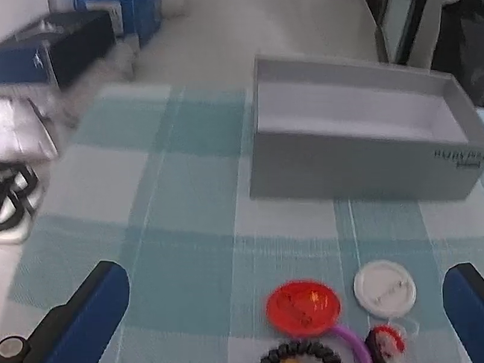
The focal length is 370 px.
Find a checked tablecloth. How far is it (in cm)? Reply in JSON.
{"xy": [188, 235], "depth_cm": 24.0}
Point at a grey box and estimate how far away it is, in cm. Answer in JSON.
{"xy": [366, 138], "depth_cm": 23.4}
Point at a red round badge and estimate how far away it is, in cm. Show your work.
Pixel: (304, 307)
Edge pixels: (264, 309), (341, 309)
Size in the image = 341 - 264 = 77 px
True size ≈ 4.4 cm
Depth = focal length · true size / size in the image = 370 · 4.4 / 77 = 21.1 cm
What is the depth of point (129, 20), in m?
1.196
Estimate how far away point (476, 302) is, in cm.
8.3
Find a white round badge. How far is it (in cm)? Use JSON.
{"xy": [385, 289], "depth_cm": 22.5}
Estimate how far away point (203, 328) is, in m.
0.195
